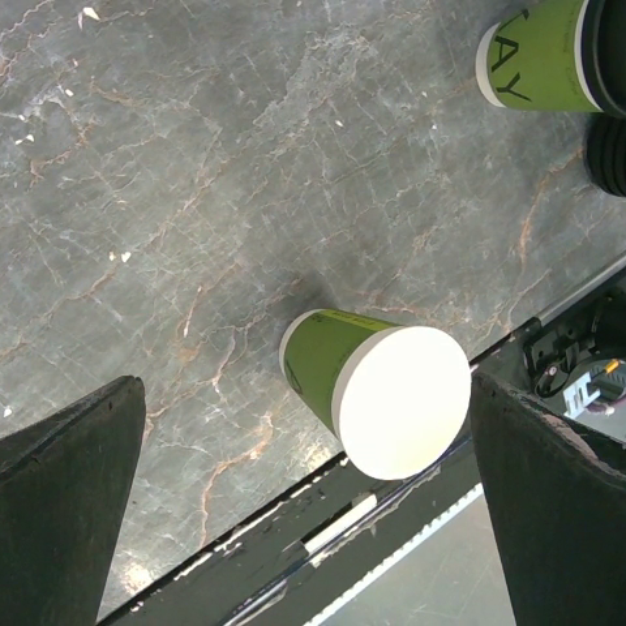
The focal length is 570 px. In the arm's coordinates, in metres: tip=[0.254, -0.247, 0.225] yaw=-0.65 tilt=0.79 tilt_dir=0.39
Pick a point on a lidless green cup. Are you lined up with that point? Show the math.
Lidless green cup: at (377, 372)
Where the gripper would land if lowered straight down: (143, 275)
Error right in the image ≈ 0.096 m
Error up in the image ≈ -0.044 m
Image right, in the arm's axes = (cos(yaw), sin(yaw)) = (cos(-0.65), sin(-0.65)) = (0.796, -0.605)
Image up, in the arm's axes = (-sin(yaw), cos(yaw)) = (0.605, 0.796)
Move = error right × image right + error up × image up = 0.096 × (0.796, -0.605) + (-0.044) × (0.605, 0.796) = (0.050, -0.093) m
Goal = tip + move = (0.254, -0.247) + (0.050, -0.093) = (0.304, -0.340) m
Length of the move = √(0.050² + (-0.093)²) = 0.106 m
Lined up (within 0.02 m)? 0.106 ≥ 0.02, so no
